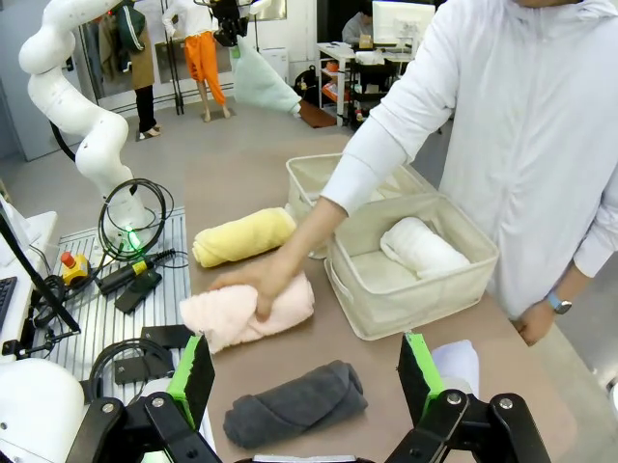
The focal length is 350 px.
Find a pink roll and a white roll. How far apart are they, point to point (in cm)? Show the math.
Pink roll: pixel (241, 313), depth ≈ 57.0 cm
White roll: pixel (420, 247), depth ≈ 67.9 cm
Offset in the image plane ≈ 35.2 cm
Depth offset = 67.9 − 57.0 = 10.9 cm
Straight-line distance = √(offset in the image plane² + depth offset²) = √(35.2² + 10.9²) = 36.8 cm
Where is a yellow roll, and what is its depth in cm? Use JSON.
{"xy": [241, 235], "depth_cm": 73.2}
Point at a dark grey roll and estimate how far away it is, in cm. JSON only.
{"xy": [294, 403], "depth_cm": 45.6}
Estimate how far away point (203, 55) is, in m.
3.104
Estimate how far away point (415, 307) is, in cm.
57.5
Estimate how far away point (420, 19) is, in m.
2.754
